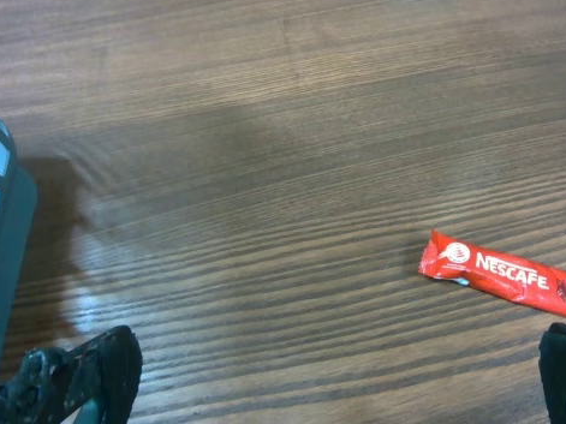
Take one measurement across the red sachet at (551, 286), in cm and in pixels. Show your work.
Actual size ≈ 2.7 cm
Opposite edges: (545, 310), (557, 269)
Apparent size = √((557 - 545)² + (310 - 269)²) = 43 px
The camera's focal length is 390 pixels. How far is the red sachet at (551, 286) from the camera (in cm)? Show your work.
Depth = focal length × actual size / apparent size = 390 × 2.7 / 43 = 24.5 cm
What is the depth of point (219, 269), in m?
0.251
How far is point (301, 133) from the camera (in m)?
0.308
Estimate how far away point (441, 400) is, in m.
0.217
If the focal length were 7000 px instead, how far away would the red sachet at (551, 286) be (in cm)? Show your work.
Depth = focal length × actual size / apparent size = 7000 × 2.7 / 43 = 439.5 cm
